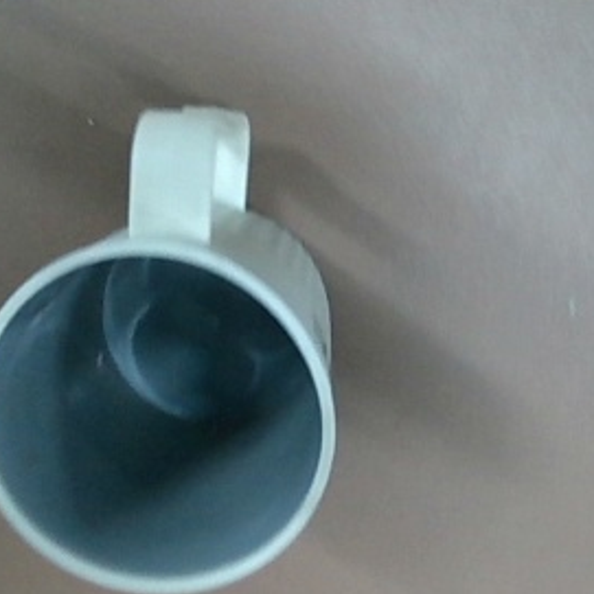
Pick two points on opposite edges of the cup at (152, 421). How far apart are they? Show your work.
True size ≈ 11.2 cm
Edge pixels: (152, 110), (152, 592)
Size in pixels = 592 - 110 = 482 px
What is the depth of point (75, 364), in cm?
25.2
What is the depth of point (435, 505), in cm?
28.8
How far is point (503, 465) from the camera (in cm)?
28.2
